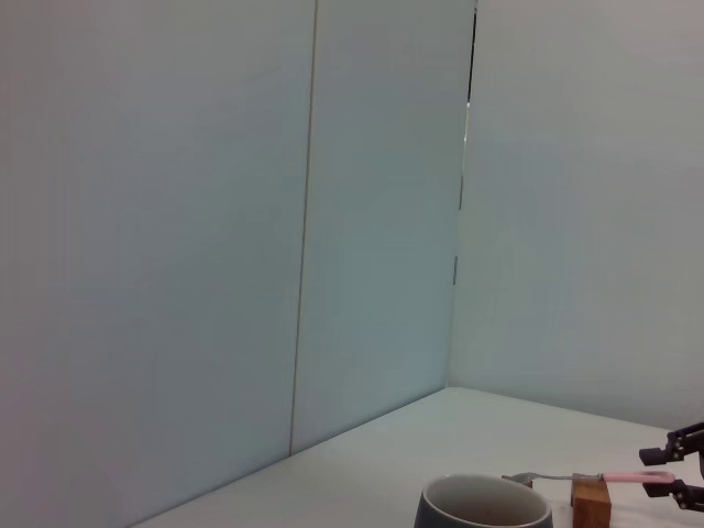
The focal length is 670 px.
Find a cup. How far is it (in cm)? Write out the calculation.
Position in the image: (455, 501)
Edges: (420, 501), (545, 501)
Apparent span = 545 − 420 = 125 px
Real span ≈ 7.9 cm
Distance = focal length × real span / apparent span = 670 × 7.9 / 125 = 42.3 cm
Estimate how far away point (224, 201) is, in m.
0.60
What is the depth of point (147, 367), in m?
0.54
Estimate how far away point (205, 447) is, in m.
0.61
